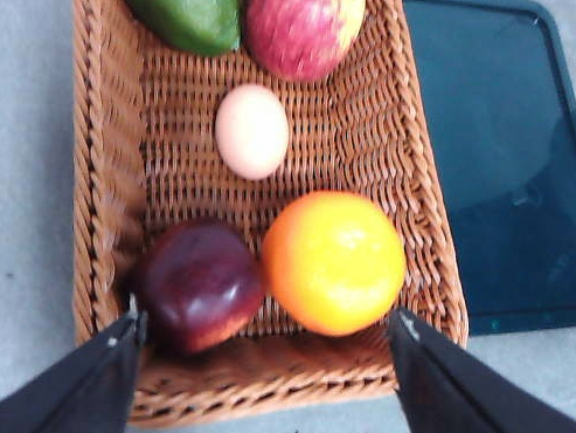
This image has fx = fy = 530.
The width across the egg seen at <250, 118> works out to 4.2 cm.
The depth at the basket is 31.5 cm.
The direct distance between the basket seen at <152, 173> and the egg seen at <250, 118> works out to 6.7 cm.
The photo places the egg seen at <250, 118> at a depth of 30.4 cm.
